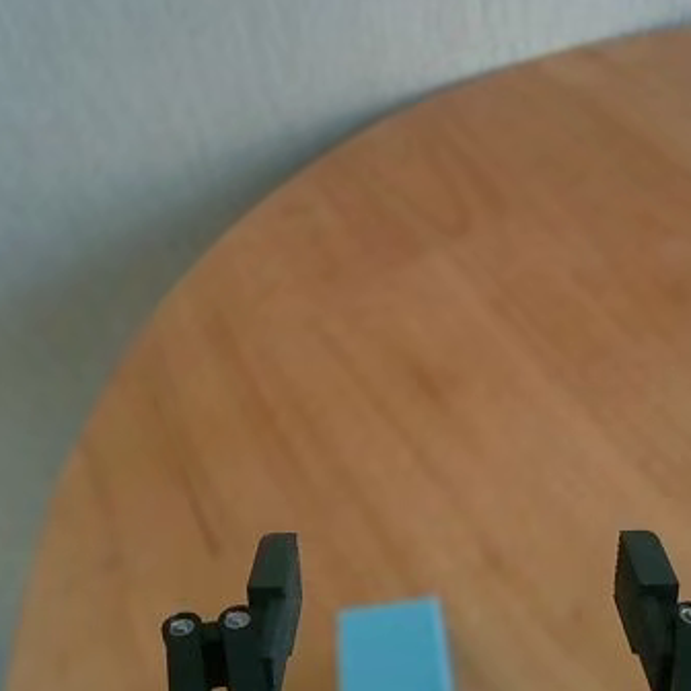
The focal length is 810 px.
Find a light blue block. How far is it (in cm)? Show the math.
Location: (391, 650)
Endpoints: (338, 665), (446, 650)
Span in the image = √((446 − 338)² + (665 − 650)²) = 109 px
Actual span ≈ 3.1 cm
Distance from the camera = focal length × actual span / span in the image = 810 × 3.1 / 109 = 23.0 cm
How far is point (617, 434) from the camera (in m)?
0.300
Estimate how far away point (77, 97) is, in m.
0.427
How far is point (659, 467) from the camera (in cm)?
28.8
